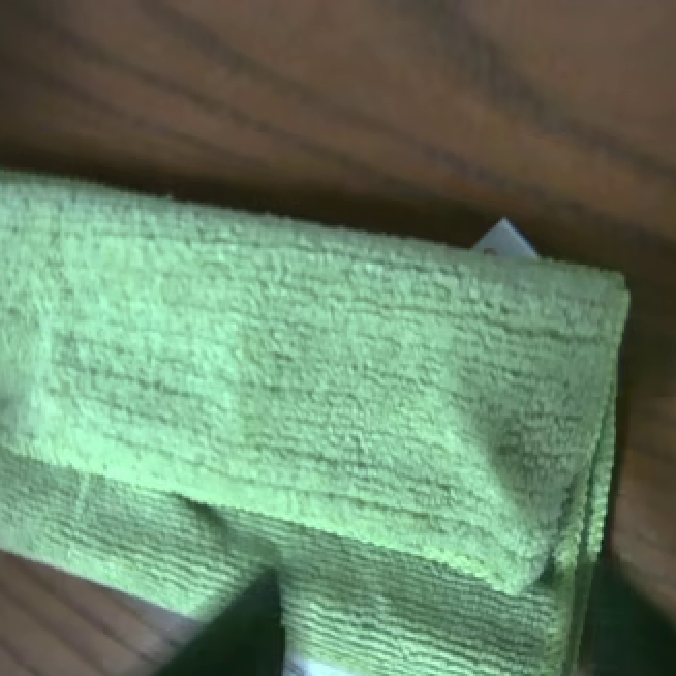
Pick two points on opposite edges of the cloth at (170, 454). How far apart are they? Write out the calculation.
Actual span ≈ 10.0 cm
Endpoints: (146, 598), (212, 207)
Span in the image = √((212 - 146)² + (598 - 207)²) = 397 px
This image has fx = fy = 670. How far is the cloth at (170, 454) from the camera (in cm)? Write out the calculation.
Distance = focal length × actual span / span in the image = 670 × 10.0 / 397 = 16.9 cm
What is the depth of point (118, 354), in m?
0.170
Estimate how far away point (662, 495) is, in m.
0.156
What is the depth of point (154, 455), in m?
0.166
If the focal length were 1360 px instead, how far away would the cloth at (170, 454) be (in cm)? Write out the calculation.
Distance = focal length × actual span / span in the image = 1360 × 10.0 / 397 = 34.3 cm
